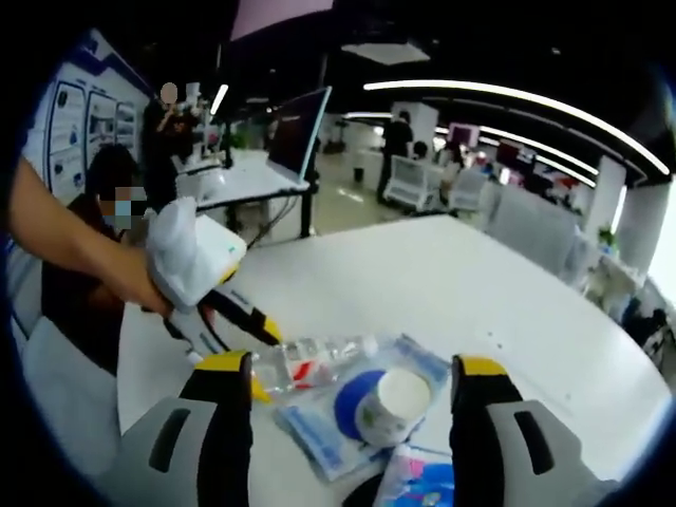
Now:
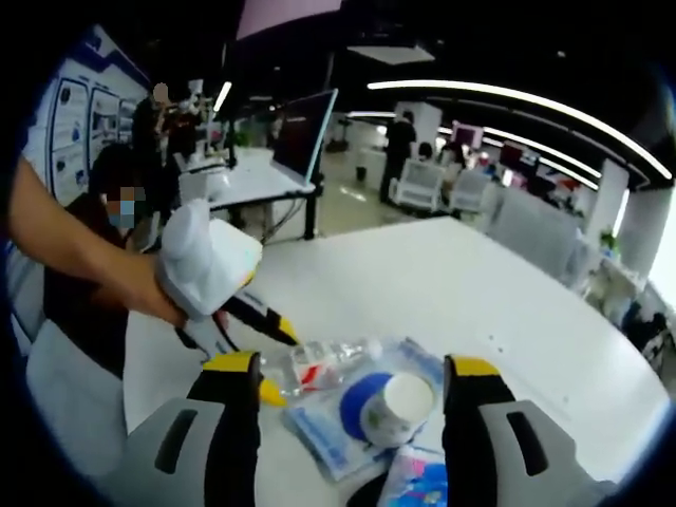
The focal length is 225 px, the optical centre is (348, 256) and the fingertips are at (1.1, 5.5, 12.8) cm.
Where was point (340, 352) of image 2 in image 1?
[334, 349]
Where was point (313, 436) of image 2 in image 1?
[306, 435]
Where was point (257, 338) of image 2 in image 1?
[249, 337]
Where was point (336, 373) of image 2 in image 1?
[329, 370]
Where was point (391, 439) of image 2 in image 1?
[387, 439]
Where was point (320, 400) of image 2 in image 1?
[314, 399]
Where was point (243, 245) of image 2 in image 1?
[228, 240]
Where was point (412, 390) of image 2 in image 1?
[406, 386]
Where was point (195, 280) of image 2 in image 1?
[180, 272]
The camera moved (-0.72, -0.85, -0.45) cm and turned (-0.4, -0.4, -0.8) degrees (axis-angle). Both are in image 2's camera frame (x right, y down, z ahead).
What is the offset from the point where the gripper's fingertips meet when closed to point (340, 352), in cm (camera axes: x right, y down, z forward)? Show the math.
In image 1: (334, 349)
Lens distortion: small
With the camera's turn undone = (334, 349) rotated by (0.4, 0.4, 0.8) degrees = (334, 347)
Shift in x = 334 - 340 = -6 px, too small to triangulate
Estimated depth ≈ 23.9 cm
Right of the camera ≈ -0.9 cm
Down from the camera ≈ 10.9 cm
From the fingertips = (right, down, depth) - fingertips = (-0.9, 10.9, 23.9) - (1.1, 5.5, 12.8) = (-2.0, 5.4, 11.1) cm
Between the fingers? no
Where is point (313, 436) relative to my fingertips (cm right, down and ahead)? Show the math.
In image 1: (306, 435)
Lens distortion: too large to triangulate
Estimated depth ≈ 17.5 cm
Right of the camera ≈ -3.6 cm
Down from the camera ≈ 18.7 cm
From the fingertips = (right, down, depth) - fingertips = (-3.6, 18.7, 17.5) - (1.1, 5.5, 12.8) = (-4.7, 13.2, 4.7) cm
Between the fingers? no
